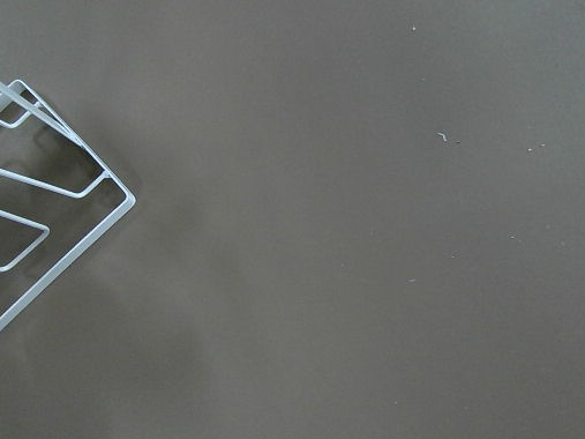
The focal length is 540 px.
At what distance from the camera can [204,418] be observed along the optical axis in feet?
1.216

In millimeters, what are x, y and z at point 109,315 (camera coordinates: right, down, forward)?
(-133, 70, 390)

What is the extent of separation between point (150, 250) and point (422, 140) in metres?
0.214

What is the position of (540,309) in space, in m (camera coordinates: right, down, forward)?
(0.166, 0.060, 0.360)

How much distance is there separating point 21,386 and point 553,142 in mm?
417

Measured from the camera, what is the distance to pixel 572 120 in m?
0.378

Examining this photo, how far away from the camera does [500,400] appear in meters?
0.353

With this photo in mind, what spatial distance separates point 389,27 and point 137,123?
204 mm

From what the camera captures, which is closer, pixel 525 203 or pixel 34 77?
pixel 525 203

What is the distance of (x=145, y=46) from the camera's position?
0.421 metres

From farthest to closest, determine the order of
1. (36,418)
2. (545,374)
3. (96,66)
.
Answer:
(96,66) > (36,418) > (545,374)

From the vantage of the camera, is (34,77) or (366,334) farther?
(34,77)

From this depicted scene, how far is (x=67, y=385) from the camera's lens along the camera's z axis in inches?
15.14

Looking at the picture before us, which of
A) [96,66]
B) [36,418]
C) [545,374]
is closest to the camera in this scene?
[545,374]

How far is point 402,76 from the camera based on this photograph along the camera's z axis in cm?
39.6

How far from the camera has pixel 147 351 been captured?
383mm

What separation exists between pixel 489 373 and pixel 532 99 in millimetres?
194

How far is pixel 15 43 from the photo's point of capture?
43.3 centimetres

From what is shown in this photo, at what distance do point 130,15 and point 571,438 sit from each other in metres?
0.440

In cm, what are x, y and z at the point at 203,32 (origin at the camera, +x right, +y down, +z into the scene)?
(-6.9, -14.5, 41.7)

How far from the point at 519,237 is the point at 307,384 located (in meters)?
0.177

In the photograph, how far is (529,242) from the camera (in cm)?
36.7

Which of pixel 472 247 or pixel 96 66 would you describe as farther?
pixel 96 66
